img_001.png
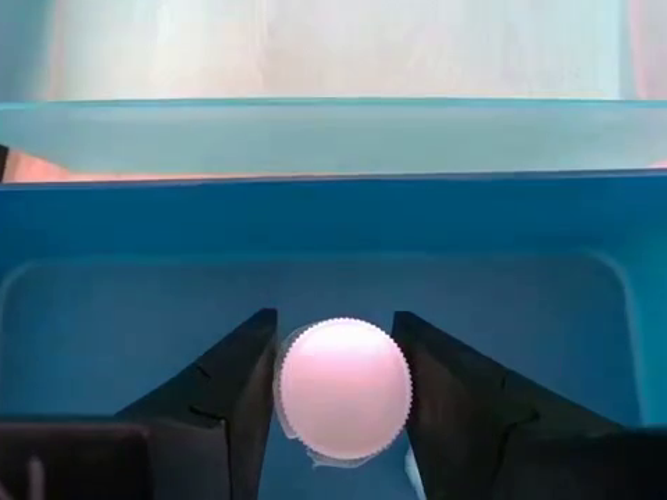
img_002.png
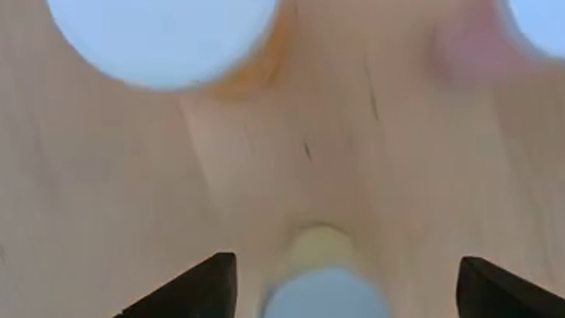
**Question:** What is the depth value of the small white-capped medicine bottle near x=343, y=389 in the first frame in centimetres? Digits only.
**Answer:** 8.3

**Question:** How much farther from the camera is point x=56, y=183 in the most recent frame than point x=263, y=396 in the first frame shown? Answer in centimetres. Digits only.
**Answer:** 8.3

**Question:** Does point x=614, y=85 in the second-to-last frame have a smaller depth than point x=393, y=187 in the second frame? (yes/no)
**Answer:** no

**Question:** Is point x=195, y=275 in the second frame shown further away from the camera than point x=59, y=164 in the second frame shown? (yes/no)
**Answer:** no

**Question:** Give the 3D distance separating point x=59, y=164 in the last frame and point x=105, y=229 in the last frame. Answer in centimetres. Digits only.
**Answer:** 2.5

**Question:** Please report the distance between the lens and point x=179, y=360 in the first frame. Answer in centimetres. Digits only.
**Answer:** 15.6

